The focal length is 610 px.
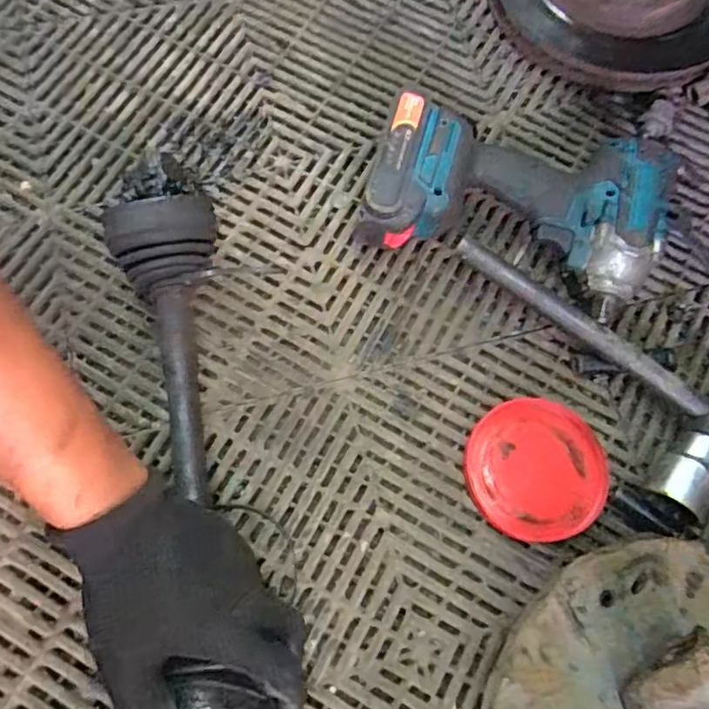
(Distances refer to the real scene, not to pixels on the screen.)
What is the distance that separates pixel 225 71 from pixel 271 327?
9.81 inches

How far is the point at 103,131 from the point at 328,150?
19.8cm

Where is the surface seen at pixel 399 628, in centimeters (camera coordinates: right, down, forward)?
(3.1, 19.0, 42.5)

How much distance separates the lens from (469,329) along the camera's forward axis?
1.618ft

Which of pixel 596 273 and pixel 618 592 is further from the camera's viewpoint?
pixel 596 273

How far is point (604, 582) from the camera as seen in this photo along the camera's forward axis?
0.364 m

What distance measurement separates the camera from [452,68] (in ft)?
1.838

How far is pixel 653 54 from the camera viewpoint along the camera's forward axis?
54.0 cm

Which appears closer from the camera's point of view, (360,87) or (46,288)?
(46,288)

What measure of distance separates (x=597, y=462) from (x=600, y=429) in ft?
0.097

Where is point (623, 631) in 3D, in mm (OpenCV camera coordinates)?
(153, 158, 354)

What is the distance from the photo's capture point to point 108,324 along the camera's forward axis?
0.478 m

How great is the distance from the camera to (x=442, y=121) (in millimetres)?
447

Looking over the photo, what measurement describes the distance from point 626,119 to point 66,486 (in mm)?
539

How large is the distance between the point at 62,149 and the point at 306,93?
0.720ft

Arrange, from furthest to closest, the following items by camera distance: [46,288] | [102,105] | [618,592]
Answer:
[102,105] > [46,288] > [618,592]

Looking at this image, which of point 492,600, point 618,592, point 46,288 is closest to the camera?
point 618,592

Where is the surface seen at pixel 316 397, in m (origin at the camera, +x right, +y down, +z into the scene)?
(-0.030, 0.034, 0.473)

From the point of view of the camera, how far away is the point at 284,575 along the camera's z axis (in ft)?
1.414

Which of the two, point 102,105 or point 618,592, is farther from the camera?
point 102,105

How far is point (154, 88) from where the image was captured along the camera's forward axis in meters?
0.541

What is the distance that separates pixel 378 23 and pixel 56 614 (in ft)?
1.839

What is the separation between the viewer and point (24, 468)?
284 mm
